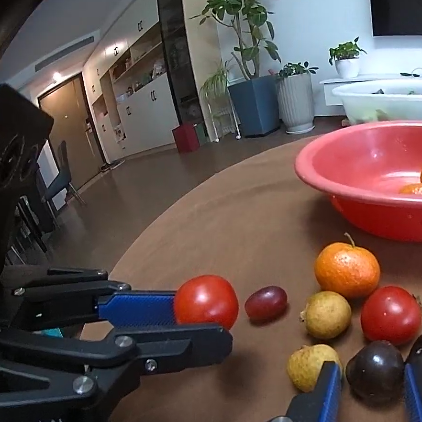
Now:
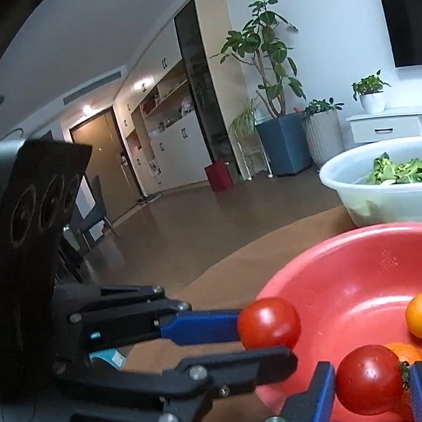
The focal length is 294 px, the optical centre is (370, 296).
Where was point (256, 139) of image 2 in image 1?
[226, 101]
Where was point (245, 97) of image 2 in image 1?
[218, 60]
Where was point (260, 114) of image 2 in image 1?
[233, 76]
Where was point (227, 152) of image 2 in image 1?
[195, 114]
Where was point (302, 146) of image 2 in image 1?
[273, 108]
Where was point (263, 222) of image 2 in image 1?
hidden
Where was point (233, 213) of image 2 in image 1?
[201, 172]
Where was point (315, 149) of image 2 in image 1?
[285, 111]
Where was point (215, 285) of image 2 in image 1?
[224, 182]
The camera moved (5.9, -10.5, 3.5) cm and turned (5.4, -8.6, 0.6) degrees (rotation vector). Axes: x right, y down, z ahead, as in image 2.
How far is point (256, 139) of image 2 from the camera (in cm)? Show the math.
Same point in image 1: (226, 101)
Lens distortion: too large to triangulate
Depth ≈ 236.9 cm
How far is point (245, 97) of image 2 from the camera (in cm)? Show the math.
Same point in image 1: (218, 60)
Lens distortion: too large to triangulate
Depth ≈ 224.8 cm
